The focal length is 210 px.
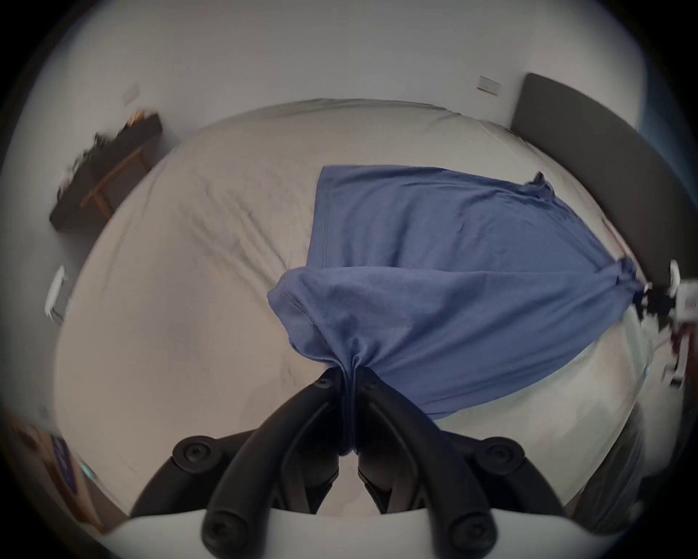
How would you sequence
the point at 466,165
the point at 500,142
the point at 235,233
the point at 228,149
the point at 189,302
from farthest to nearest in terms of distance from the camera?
the point at 500,142, the point at 228,149, the point at 466,165, the point at 235,233, the point at 189,302

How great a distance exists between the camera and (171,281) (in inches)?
8.49

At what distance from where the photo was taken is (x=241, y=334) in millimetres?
182

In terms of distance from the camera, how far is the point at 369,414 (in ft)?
0.24

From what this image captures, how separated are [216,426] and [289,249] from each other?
8.18 inches

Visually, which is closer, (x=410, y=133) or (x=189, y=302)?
(x=189, y=302)

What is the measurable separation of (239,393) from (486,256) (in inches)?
12.67

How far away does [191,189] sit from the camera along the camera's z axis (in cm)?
34.4

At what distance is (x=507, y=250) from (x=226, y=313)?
1.214ft

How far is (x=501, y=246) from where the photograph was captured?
243mm

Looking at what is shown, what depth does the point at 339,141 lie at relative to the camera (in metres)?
0.43

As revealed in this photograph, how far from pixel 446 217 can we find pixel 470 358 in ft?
0.65

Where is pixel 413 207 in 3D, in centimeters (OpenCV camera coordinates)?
(9.5, -10.8, 28.3)

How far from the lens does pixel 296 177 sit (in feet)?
1.09

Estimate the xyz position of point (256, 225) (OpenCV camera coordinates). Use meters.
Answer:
(-0.129, -0.076, 0.263)

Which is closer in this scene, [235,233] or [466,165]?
[235,233]

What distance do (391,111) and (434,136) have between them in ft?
1.04

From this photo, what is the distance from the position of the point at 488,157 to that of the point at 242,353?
70.9cm

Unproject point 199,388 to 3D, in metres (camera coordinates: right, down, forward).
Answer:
(-0.147, 0.106, 0.150)

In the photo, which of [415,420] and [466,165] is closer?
[415,420]

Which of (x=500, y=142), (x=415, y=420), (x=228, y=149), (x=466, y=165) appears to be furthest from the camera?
(x=500, y=142)

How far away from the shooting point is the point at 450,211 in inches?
11.01

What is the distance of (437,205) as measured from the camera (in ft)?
0.94
